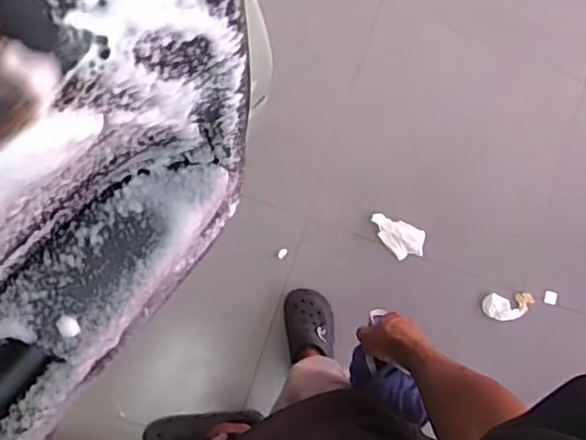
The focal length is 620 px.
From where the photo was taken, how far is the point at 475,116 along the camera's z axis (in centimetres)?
179.1

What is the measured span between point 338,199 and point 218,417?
24.12 inches

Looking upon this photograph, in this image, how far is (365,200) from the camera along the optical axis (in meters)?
1.593

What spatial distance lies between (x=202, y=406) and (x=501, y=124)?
1142 millimetres

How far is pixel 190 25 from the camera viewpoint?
308mm

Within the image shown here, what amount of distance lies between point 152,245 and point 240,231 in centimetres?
104.3

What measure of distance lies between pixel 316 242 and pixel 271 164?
228mm

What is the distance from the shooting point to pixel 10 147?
0.287m

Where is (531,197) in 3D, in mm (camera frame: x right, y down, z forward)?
(713, -66, 1806)

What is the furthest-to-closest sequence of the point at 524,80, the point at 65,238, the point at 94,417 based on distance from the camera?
the point at 524,80 → the point at 94,417 → the point at 65,238

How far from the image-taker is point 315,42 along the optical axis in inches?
75.45

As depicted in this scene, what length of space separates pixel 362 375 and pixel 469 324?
2.896ft

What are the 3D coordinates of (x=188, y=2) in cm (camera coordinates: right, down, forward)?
(-4.8, -10.1, 29.8)

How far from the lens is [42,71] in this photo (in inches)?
10.58

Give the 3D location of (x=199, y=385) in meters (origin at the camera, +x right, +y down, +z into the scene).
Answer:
(-0.227, 0.409, 1.530)

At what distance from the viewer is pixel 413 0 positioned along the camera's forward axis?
5.654 feet

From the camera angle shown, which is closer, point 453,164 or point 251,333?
point 251,333

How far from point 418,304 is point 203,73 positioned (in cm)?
132.0

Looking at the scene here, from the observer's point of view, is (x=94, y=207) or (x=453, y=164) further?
(x=453, y=164)

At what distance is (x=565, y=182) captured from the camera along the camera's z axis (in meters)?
1.775

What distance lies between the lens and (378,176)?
1615 millimetres

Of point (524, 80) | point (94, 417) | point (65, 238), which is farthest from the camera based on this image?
point (524, 80)
